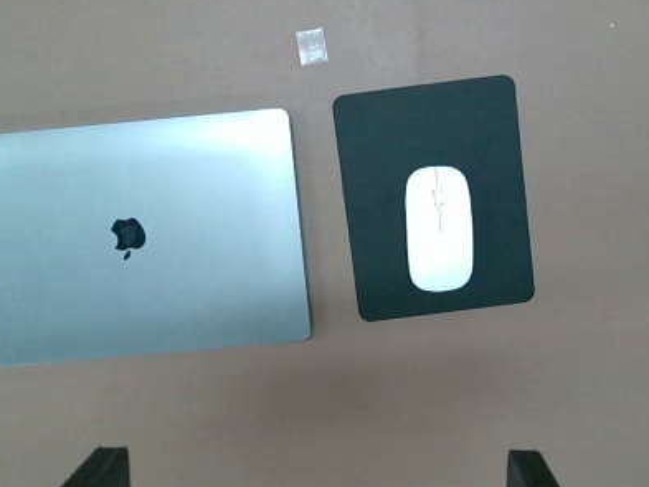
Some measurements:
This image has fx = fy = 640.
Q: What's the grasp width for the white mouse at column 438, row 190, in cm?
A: Approx. 5.8 cm.
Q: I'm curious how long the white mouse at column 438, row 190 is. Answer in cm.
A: Approx. 11.3 cm.
